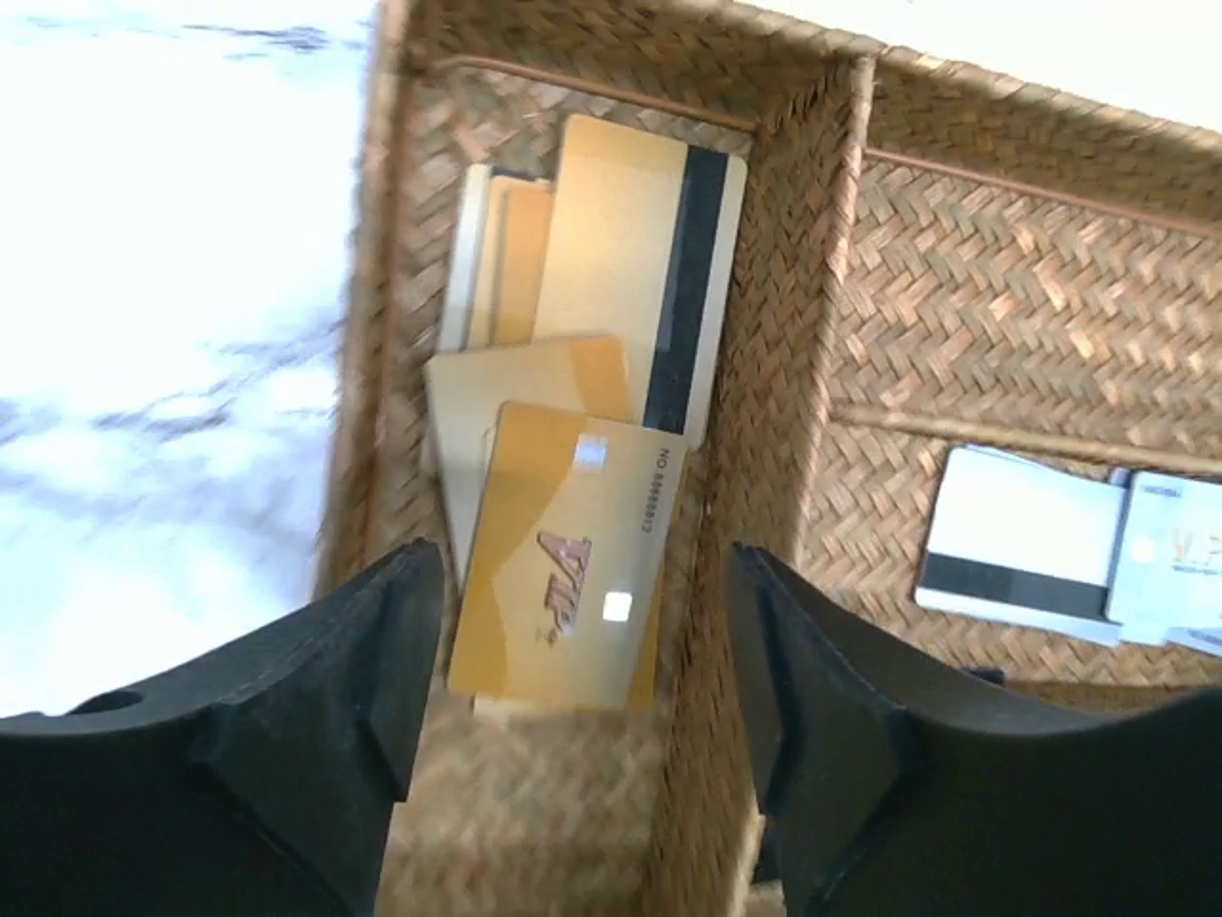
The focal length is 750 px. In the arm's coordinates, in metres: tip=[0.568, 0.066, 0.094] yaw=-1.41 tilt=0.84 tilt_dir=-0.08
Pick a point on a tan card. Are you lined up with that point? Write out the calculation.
Tan card: at (579, 495)
Going straight down, the gripper lands at: (535, 523)
Error right in the image ≈ 0.012 m
Error up in the image ≈ 0.007 m
Image right, in the arm's axes = (cos(yaw), sin(yaw)) = (cos(-1.41), sin(-1.41)) = (0.160, -0.987)
Image up, in the arm's axes = (-sin(yaw), cos(yaw)) = (0.987, 0.160)
Move = error right · image right + error up · image up = 0.012 · (0.160, -0.987) + 0.007 · (0.987, 0.160) = (0.009, -0.011) m
Goal = tip + move = (0.568, 0.066) + (0.009, -0.011) = (0.577, 0.055) m
Length of the move = √(0.009² + (-0.011)²) = 0.014 m
Lined up (within 0.02 m)? 0.014 < 0.02, so yes
